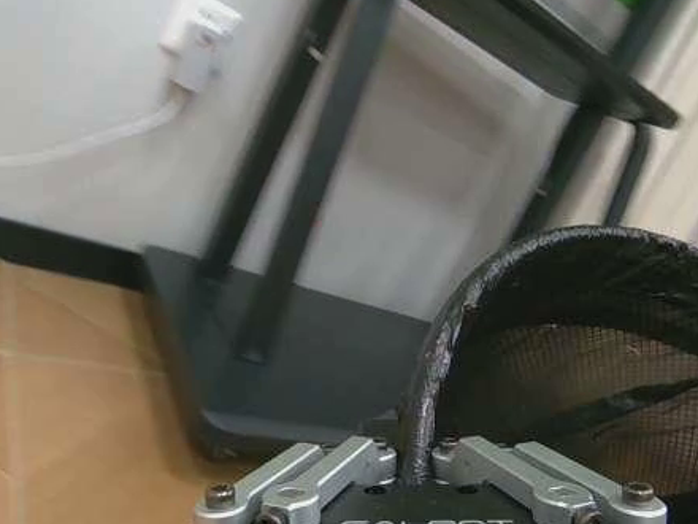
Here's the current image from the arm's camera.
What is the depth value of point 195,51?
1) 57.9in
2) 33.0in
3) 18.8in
2
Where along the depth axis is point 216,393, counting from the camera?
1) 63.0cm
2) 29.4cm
1
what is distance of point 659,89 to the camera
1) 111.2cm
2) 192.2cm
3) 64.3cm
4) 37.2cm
1
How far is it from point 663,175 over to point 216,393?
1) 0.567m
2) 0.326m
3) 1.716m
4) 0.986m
4
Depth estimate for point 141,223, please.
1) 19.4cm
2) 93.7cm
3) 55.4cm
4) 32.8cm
2
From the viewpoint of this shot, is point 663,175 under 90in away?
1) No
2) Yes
2
